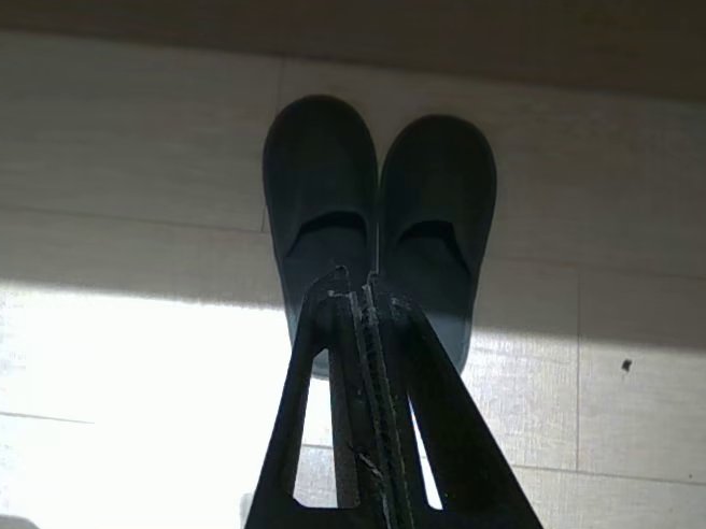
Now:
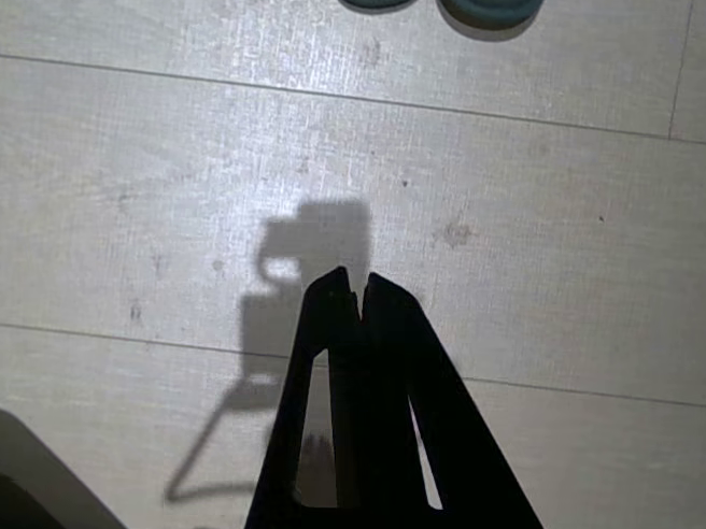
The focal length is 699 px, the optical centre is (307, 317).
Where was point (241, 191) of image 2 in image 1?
[225, 525]
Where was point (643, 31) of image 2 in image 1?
[543, 389]
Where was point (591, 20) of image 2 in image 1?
[502, 382]
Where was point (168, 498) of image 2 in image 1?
out of view
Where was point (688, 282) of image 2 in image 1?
out of view
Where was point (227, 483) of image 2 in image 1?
out of view
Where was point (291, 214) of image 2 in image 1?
out of view
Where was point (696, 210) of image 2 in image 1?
out of view
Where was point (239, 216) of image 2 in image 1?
out of view
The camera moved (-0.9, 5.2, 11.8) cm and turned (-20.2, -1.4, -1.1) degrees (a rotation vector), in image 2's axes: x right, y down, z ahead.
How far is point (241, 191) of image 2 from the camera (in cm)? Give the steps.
Same point in image 1: (225, 525)
Lens distortion: small
Corrected for the turn = (225, 525) rotated by (20.2, 1.4, 1.1) degrees = (244, 271)
Shift in y = 271 − 191 = 80 px
Pixels from centre = 271 − 317 = -46 px
Depth = (focal length × move down − pixels from centre × move ahead) ÷ shift = (699 × 5.2 − (-46) × 11.8) ÷ 80 = (3634.8 − (-542.8)) ÷ 80 = 4177.6 ÷ 80 = 52.2 cm
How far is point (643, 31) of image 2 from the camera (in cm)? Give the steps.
Same point in image 1: (543, 389)
Lens distortion: small
Corrected for the turn = (543, 389) rotated by (20.2, 1.4, 1.1) degrees = (570, 143)
Shift in y = 143 − 31 = 112 px
Pixels from centre = 143 − 317 = -174 px
Depth = (focal length × move down − pixels from centre × move ahead) ÷ shift = (699 × 5.2 − (-174) × 11.8) ÷ 112 = (3634.8 − (-2053.2)) ÷ 112 = 5688 ÷ 112 = 50.8 cm
